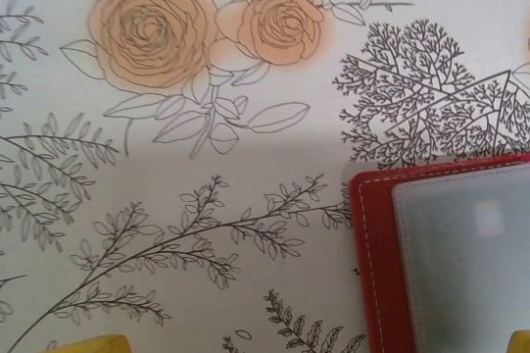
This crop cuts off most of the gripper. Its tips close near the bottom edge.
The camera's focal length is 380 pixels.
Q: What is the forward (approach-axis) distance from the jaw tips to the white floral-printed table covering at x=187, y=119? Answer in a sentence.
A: Along where the gripper points, the separation between its tips and the white floral-printed table covering at x=187, y=119 is 5 centimetres.
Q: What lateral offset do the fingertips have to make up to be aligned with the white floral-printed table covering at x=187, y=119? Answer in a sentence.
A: For the fingers to line up with the white floral-printed table covering at x=187, y=119, the hand should shift 4 centimetres to the left.
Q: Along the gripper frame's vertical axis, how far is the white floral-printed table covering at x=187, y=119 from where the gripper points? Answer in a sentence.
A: The TCP, moving up or down in the tool frame to center on the white floral-printed table covering at x=187, y=119, needs to go 4 centimetres up.
